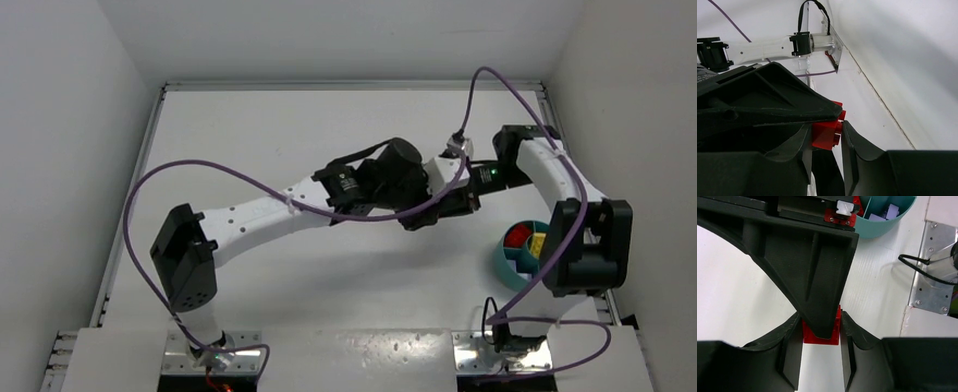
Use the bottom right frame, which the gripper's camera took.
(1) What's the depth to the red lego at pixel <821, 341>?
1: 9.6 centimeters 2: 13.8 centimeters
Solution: 2
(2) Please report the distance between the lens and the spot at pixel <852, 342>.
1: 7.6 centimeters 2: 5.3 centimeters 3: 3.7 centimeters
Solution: 1
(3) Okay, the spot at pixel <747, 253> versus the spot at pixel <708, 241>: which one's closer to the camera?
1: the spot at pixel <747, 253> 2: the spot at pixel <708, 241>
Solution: 1
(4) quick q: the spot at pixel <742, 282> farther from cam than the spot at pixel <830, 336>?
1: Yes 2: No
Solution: 1
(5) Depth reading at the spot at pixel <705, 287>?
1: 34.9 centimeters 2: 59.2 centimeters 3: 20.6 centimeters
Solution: 1
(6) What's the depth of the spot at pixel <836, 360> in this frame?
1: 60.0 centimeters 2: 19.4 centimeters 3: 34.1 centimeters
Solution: 3
